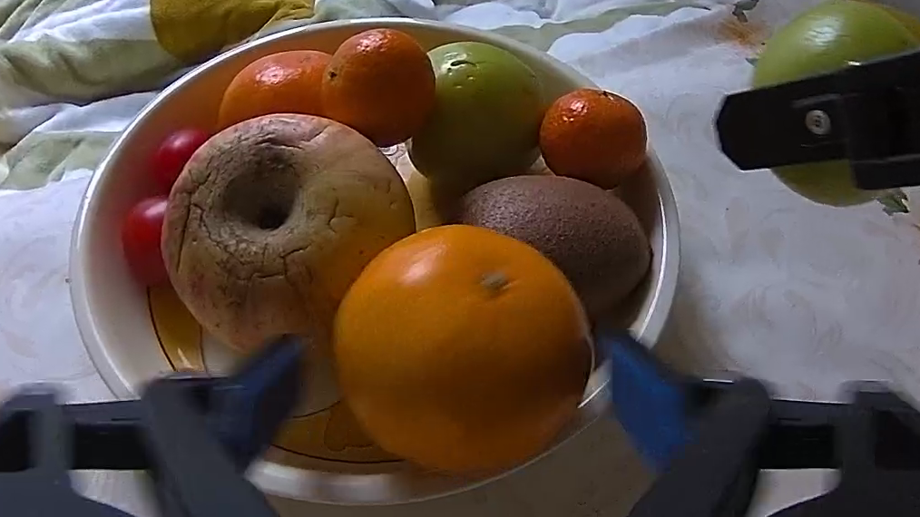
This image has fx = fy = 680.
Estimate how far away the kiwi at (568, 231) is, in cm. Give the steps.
Real size ≈ 5.1 cm
Endpoints: (499, 180), (638, 283)
Apparent size = √((638 − 499)² + (283 − 180)²) = 173 px
Distance = focal length × real size / apparent size = 680 × 5.1 / 173 = 20.0 cm
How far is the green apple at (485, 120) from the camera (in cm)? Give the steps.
Real size ≈ 3.5 cm
Endpoints: (433, 109), (538, 132)
Apparent size = √((538 − 433)² + (132 − 109)²) = 107 px
Distance = focal length × real size / apparent size = 680 × 3.5 / 107 = 22.2 cm
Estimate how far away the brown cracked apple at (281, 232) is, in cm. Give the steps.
Real size ≈ 6.6 cm
Endpoints: (229, 347), (333, 122)
Apparent size = √((333 − 229)² + (347 − 122)²) = 248 px
Distance = focal length × real size / apparent size = 680 × 6.6 / 248 = 18.1 cm
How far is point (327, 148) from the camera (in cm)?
17.4
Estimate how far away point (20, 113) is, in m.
0.532
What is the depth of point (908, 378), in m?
0.198
